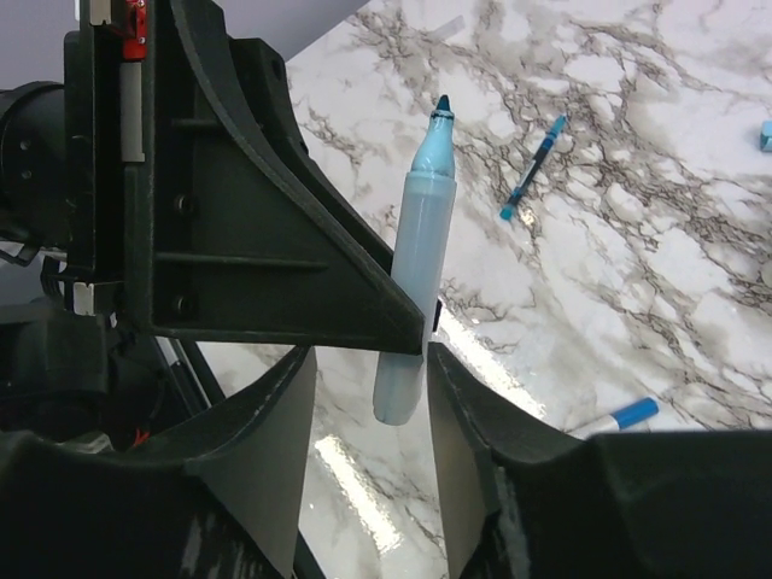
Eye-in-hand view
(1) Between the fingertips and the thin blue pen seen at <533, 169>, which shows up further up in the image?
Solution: The thin blue pen seen at <533, 169> is further up in the image.
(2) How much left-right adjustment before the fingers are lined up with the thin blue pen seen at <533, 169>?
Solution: It comes to 0.14 m right.
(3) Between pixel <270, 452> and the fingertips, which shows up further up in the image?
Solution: The fingertips are further up in the image.
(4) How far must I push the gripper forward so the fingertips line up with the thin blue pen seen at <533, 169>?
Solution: About 0.27 m.
